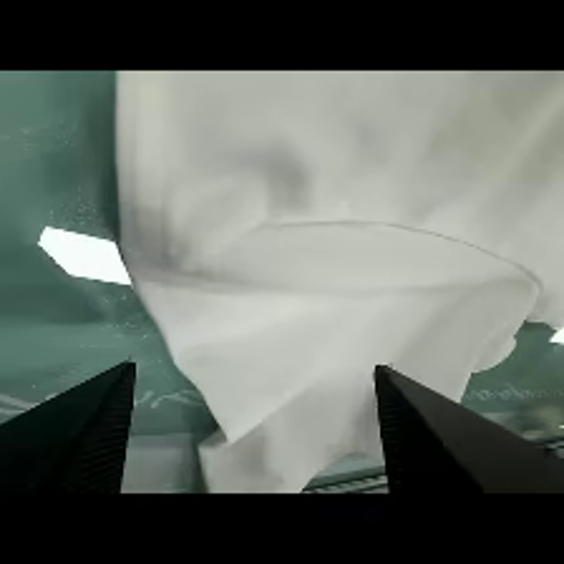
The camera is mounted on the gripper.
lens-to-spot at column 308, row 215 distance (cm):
19.3
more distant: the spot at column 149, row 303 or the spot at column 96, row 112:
spot at column 149, row 303
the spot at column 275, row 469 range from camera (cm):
30.1
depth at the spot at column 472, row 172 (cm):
22.4
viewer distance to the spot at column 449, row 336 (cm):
28.2
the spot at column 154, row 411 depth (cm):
21.8
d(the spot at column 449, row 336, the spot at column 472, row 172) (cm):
8.8
